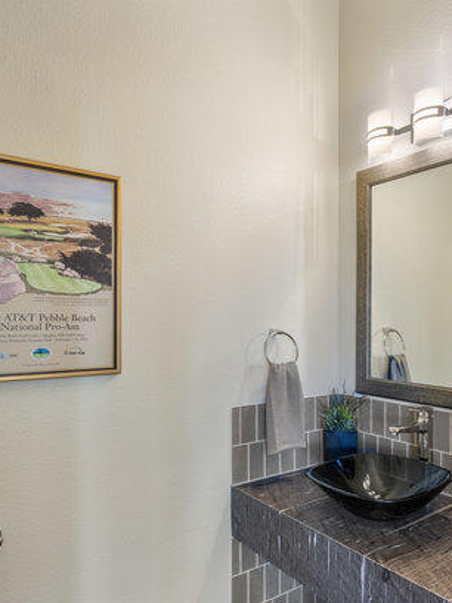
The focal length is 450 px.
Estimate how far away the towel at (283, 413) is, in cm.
186.1
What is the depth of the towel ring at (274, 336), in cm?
185.9
